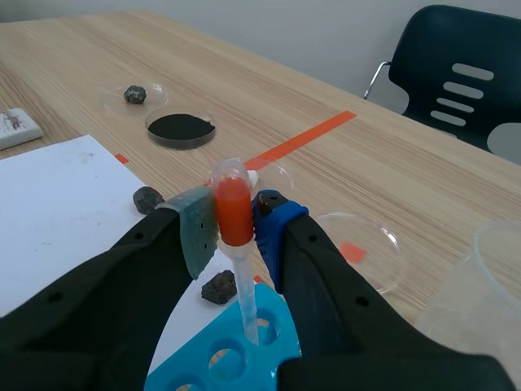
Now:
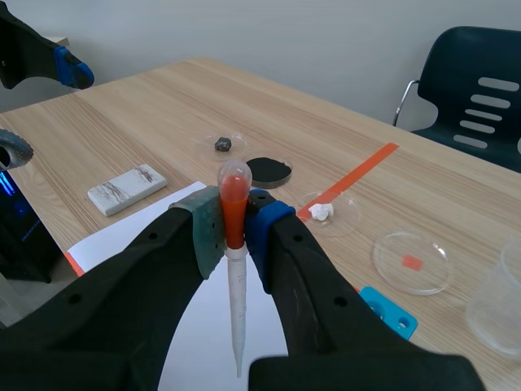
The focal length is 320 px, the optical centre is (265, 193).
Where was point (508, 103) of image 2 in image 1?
[481, 94]
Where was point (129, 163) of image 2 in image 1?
[1, 105]
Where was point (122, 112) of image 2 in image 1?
[21, 52]
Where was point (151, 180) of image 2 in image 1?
[17, 127]
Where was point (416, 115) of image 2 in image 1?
[386, 100]
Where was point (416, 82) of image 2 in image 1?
[387, 64]
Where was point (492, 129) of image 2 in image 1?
[464, 122]
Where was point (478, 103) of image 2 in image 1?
[450, 91]
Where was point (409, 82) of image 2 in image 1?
[379, 64]
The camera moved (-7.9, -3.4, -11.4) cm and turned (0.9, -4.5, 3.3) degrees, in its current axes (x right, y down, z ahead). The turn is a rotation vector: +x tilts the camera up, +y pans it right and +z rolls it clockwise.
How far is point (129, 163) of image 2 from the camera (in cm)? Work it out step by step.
Match in image 1: (1, 105)
Lens distortion: too large to triangulate
Estimated depth ≈ 54.8 cm
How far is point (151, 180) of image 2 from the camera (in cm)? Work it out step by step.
Match in image 1: (17, 127)
Lens distortion: too large to triangulate
Estimated depth ≈ 48.9 cm
